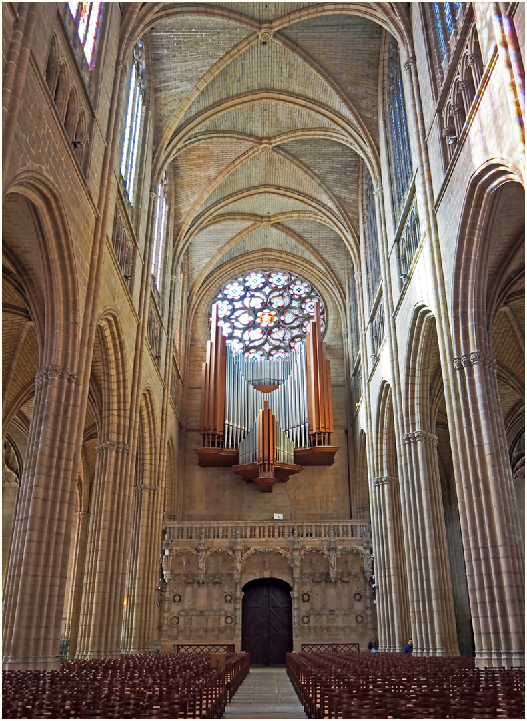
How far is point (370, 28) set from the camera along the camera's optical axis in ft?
64.3

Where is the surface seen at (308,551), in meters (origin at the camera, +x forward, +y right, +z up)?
(22.80, 1.67, -7.10)

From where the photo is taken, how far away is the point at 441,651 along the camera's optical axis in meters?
13.6

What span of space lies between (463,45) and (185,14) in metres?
9.19

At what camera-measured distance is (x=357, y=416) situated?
26.5 metres

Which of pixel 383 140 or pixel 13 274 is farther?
pixel 383 140

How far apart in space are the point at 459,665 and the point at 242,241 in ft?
77.0

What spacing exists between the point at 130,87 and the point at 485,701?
698 inches

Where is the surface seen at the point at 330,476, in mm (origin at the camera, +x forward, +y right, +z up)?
(27156, 2965, -5148)

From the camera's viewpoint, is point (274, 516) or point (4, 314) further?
point (274, 516)

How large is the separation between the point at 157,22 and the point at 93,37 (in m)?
3.31

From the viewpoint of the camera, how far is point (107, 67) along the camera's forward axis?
14523 millimetres

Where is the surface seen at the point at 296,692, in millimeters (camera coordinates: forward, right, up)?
(12047, 648, -6511)

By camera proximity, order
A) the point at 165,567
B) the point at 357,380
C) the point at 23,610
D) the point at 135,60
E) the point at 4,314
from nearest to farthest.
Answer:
1. the point at 23,610
2. the point at 4,314
3. the point at 135,60
4. the point at 165,567
5. the point at 357,380

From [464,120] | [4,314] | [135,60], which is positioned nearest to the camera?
[464,120]

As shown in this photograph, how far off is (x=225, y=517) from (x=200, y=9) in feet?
62.2

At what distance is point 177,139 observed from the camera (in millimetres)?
20953

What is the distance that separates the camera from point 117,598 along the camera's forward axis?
50.0 feet

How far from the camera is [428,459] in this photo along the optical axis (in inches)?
603

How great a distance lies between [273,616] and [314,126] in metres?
18.5

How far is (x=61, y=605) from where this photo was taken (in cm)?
1087

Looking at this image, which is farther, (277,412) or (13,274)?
(277,412)

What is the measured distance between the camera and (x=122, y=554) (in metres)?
15.6
